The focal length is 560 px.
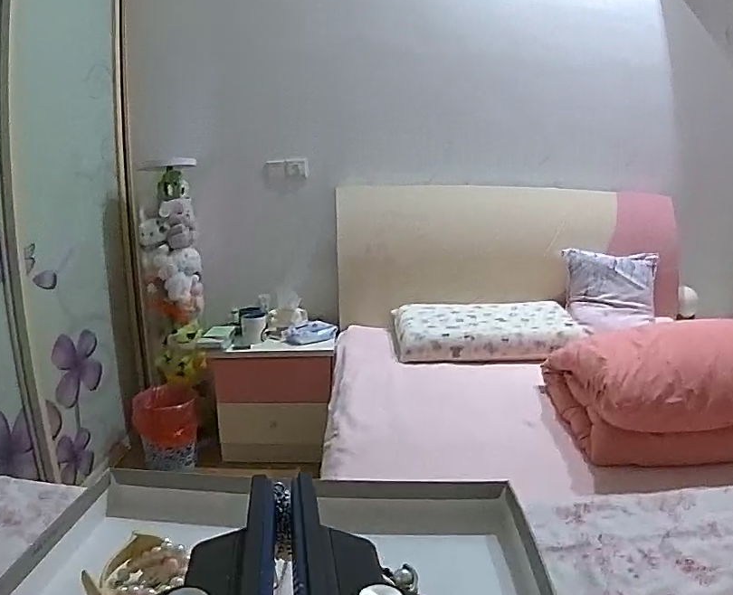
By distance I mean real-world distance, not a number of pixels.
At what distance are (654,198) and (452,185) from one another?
0.897 metres

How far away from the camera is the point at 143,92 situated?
213.9 cm

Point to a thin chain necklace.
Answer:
(280, 508)

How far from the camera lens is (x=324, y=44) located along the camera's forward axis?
211.8 cm

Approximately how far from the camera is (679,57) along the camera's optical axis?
210.7cm

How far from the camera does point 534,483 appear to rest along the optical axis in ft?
3.434

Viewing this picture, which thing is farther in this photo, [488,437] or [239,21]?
[239,21]

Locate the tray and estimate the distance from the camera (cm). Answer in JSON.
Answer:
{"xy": [533, 560], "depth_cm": 31.3}

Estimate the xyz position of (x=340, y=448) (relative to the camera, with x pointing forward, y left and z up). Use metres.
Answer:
(1.221, 0.054, -0.336)

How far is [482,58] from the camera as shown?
83.63 inches

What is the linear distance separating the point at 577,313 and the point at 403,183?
0.841 meters

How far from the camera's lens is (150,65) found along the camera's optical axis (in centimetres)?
212.2

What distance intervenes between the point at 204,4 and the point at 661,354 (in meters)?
2.130

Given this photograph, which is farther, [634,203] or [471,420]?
[634,203]

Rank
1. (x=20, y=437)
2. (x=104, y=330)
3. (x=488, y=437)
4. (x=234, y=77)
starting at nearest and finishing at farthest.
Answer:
1. (x=488, y=437)
2. (x=20, y=437)
3. (x=104, y=330)
4. (x=234, y=77)

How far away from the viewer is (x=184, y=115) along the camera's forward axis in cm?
215.7

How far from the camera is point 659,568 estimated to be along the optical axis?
0.323m

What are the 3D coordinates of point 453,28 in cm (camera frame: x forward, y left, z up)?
(210.8, -39.0, 111.0)

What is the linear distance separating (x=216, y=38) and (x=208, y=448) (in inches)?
66.71
